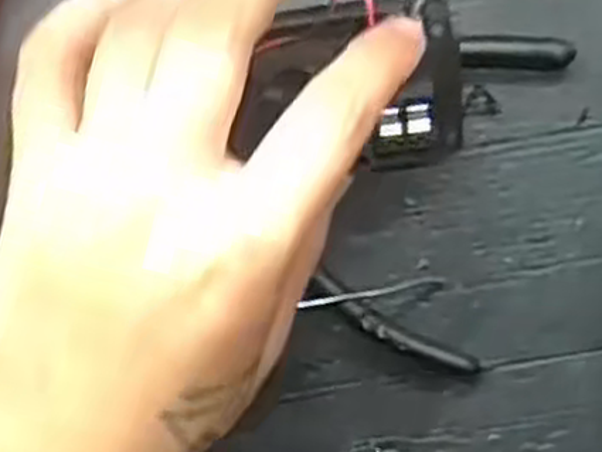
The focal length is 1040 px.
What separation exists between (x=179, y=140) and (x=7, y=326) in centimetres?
7.1

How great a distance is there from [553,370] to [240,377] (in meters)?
0.152

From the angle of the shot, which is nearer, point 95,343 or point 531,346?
point 95,343

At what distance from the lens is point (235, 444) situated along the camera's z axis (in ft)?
1.294

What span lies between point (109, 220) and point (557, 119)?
0.609ft

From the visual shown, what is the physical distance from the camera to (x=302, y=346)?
15.35 inches

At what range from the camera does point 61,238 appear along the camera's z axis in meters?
0.276

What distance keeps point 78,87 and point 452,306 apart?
169mm

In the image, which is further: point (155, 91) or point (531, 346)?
point (531, 346)

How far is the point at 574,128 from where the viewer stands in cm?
38.3

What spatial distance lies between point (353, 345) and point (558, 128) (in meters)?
0.110

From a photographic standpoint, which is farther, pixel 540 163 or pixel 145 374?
pixel 540 163

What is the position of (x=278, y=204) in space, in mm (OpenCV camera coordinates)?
(-6, -5, 266)

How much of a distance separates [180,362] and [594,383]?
0.183 m

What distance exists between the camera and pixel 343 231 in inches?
15.31

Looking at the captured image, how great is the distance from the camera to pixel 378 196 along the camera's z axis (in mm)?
388

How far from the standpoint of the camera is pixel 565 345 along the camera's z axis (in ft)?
1.260

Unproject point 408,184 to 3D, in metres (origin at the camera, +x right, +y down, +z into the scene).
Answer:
(0.040, -0.015, 0.387)

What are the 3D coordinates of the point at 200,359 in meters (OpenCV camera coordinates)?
(-0.026, 0.035, 0.273)

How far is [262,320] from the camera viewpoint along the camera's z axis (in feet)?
0.915

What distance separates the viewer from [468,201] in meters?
0.387
